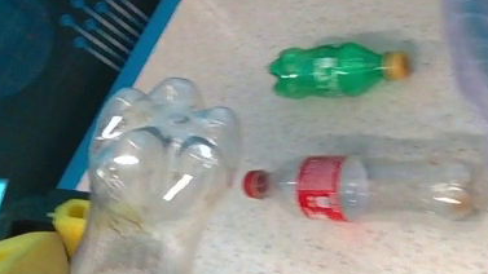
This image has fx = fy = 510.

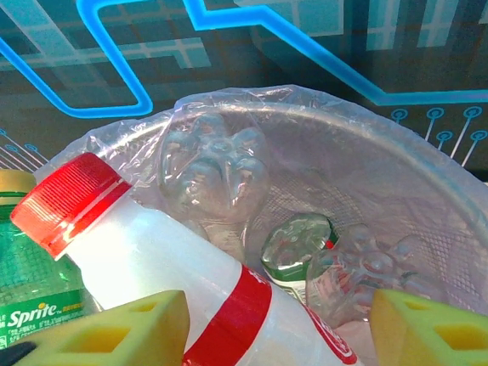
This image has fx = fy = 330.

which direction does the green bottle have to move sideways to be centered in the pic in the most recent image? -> right
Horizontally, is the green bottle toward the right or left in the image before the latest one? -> right
